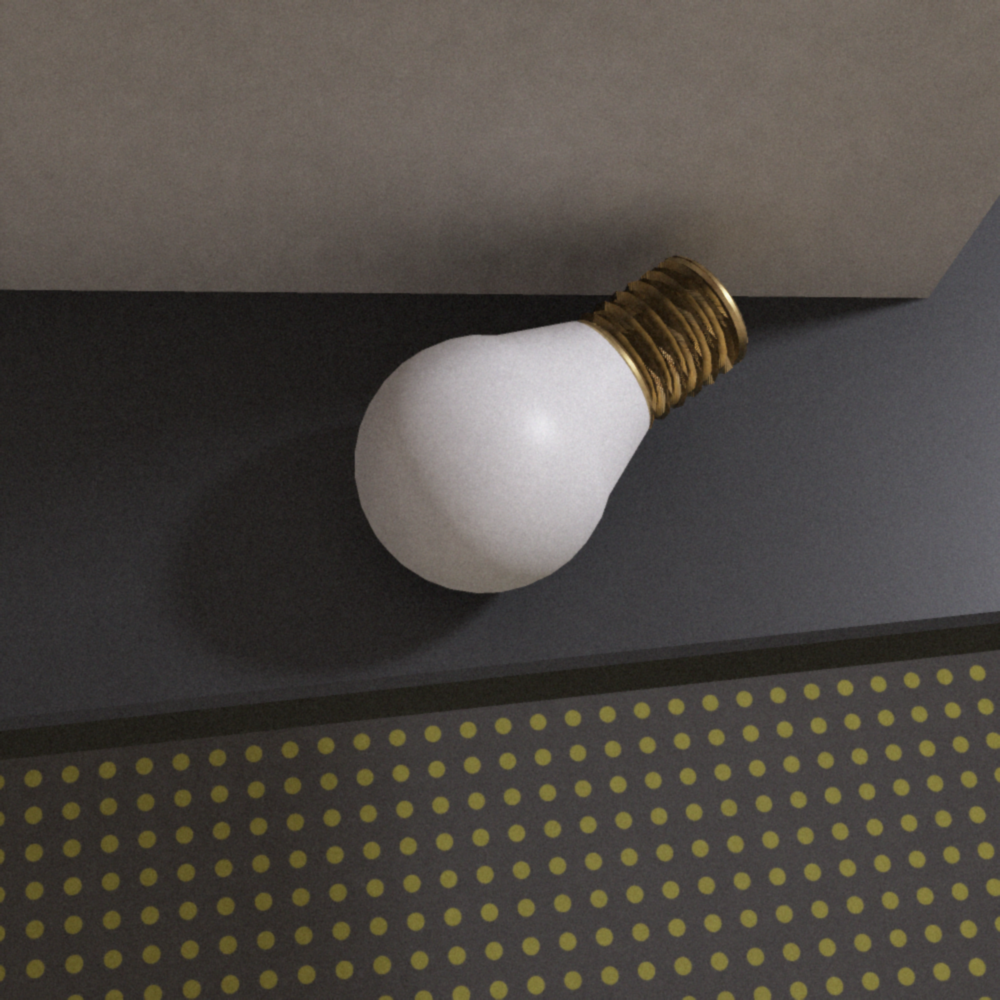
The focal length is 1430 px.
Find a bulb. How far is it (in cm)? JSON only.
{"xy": [534, 428], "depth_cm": 24.8}
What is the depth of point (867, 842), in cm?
113.8
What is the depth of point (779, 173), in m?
0.269
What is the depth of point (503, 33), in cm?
23.0
